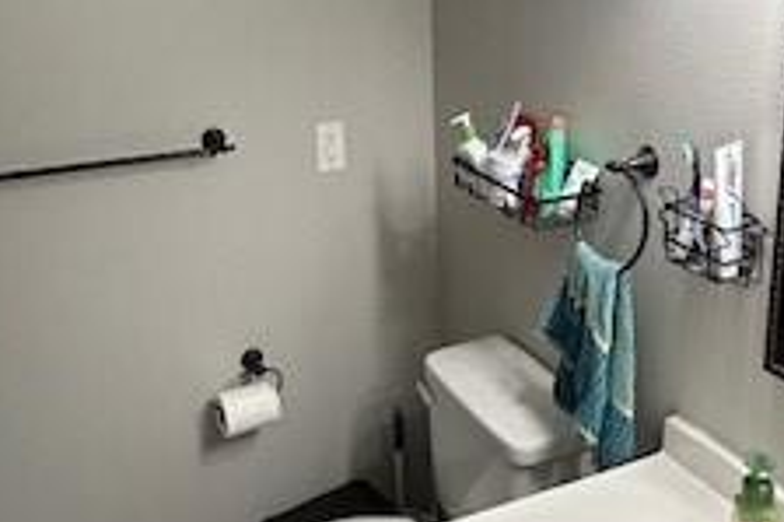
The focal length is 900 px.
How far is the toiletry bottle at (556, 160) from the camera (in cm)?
162.2
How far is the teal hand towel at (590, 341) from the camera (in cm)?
152.0
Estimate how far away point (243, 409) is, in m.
2.05
